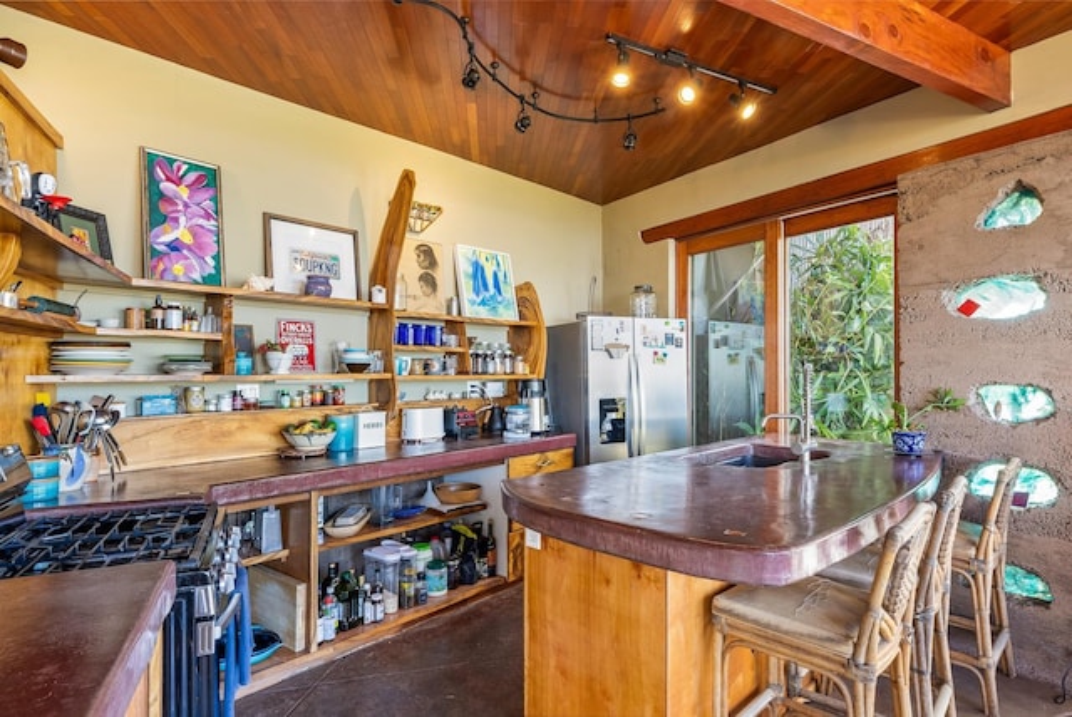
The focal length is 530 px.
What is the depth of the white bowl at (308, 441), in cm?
275.2
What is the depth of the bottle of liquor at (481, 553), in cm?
327.5
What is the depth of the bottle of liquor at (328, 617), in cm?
252.5
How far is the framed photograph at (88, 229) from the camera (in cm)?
233.6
